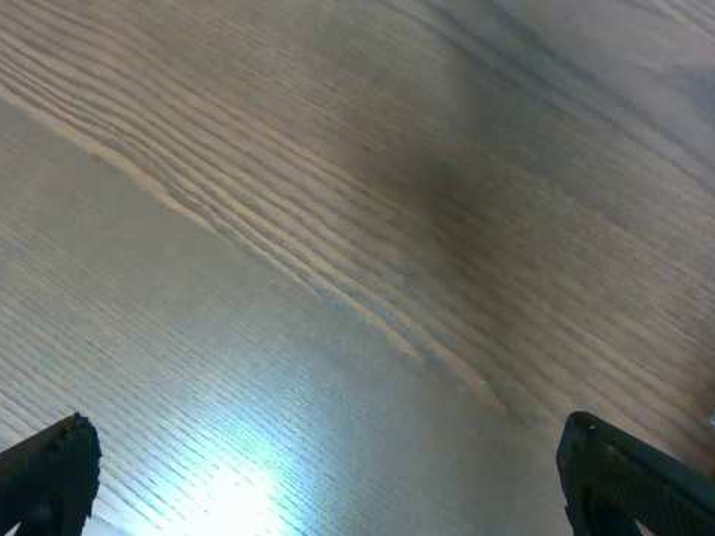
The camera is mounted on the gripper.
Tell me which of the spot at x=66, y=179 and the spot at x=650, y=509 sits nearer to the lens.
(1) the spot at x=650, y=509
(2) the spot at x=66, y=179
Answer: 1
what depth is the spot at x=455, y=189 at
(1) 10.8 centimetres
(2) 18.7 centimetres
(3) 6.2 centimetres
(4) 32.4 centimetres
Answer: 4
Let me know the depth of the spot at x=571, y=399.
(1) 31.0 centimetres
(2) 144.4 centimetres
(3) 66.9 centimetres
Answer: 1
How far back from the lens is the spot at x=139, y=343?
(1) 43.7 centimetres
(2) 30.2 centimetres
Answer: 2
In three-dimensional space, how far apart are the spot at x=455, y=189 and the spot at x=66, y=179?
(1) 55.1 centimetres
(2) 26.2 centimetres
Answer: 2
What's the z-distance of the spot at x=654, y=42 from the camera?
(1) 16.5 centimetres
(2) 34.3 centimetres
Answer: 2
